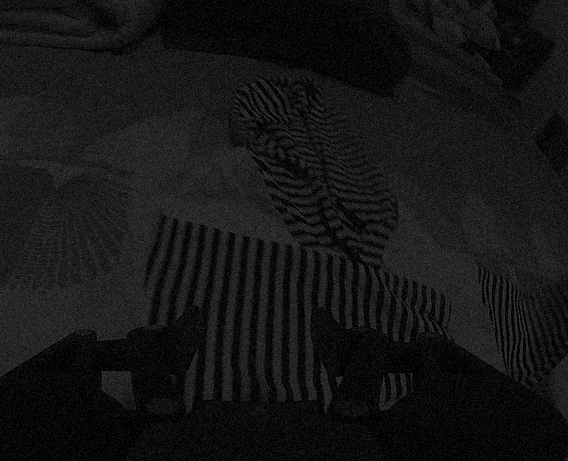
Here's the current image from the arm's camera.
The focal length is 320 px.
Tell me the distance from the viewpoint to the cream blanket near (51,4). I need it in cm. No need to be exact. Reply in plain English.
The camera is 41 centimeters from the cream blanket near (51,4).

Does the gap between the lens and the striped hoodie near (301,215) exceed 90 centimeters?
no

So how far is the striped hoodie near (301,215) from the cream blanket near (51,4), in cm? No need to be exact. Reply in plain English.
I'd say 68 centimeters.

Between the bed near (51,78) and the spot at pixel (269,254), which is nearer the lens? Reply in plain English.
The spot at pixel (269,254) is in front.

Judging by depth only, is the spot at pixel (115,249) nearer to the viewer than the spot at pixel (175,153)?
yes

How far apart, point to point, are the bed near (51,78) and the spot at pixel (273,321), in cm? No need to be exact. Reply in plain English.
~55 centimeters

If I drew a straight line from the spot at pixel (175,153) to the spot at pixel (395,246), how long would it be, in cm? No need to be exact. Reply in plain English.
It comes to 32 centimeters.

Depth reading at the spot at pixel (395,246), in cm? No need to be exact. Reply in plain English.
Roughly 42 centimeters.

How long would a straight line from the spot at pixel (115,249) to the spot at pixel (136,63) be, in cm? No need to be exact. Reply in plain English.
Just about 41 centimeters.

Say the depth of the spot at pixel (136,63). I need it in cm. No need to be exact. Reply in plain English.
It's roughly 50 centimeters from the lens.

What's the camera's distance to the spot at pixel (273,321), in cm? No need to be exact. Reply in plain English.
That's 31 centimeters.

